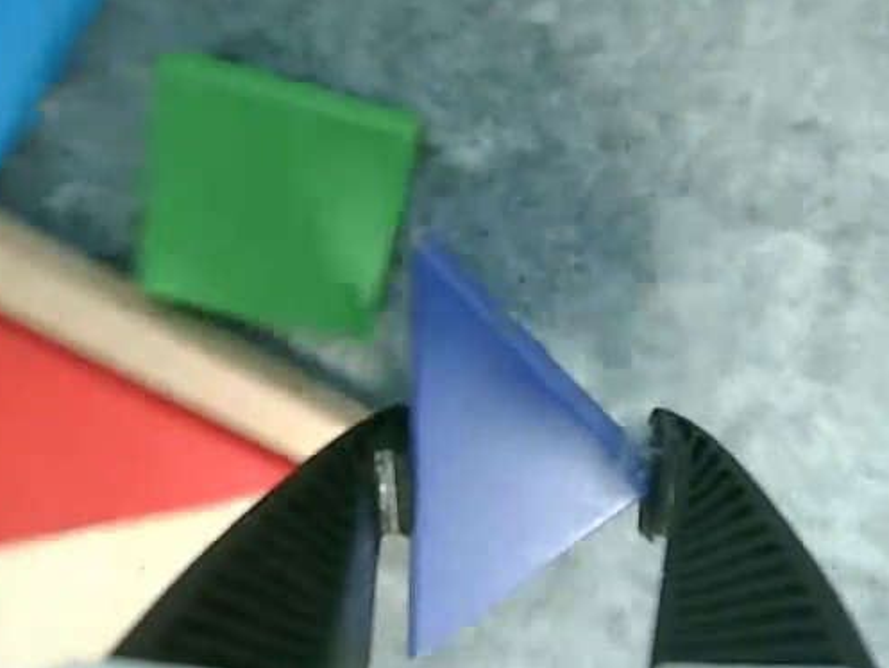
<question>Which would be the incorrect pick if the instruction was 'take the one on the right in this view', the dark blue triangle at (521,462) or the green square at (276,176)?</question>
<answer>the green square</answer>
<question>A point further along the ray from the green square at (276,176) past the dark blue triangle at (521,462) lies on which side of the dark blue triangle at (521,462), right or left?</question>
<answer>right</answer>
